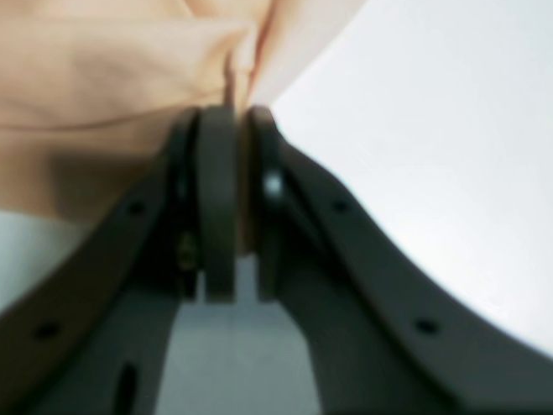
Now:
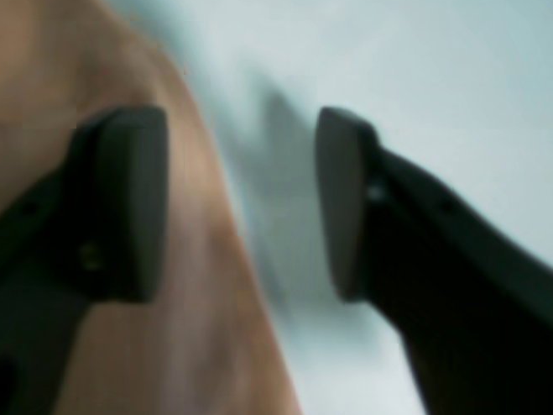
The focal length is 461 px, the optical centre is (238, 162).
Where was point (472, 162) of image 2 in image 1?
out of view
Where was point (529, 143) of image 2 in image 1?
out of view
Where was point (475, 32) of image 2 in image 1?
out of view
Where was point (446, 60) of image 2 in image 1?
out of view
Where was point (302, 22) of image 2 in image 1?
out of view
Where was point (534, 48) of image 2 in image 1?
out of view
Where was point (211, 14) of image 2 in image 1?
out of view
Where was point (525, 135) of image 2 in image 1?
out of view
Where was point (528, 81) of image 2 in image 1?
out of view
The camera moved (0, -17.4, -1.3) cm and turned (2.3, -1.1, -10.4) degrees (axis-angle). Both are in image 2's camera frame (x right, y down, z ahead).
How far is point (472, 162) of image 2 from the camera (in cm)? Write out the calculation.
Same point in image 1: out of view, so can't triangulate
Estimated depth ≈ 15.6 cm
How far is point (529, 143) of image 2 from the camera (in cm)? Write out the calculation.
Same point in image 1: out of view, so can't triangulate
Estimated depth ≈ 15.7 cm
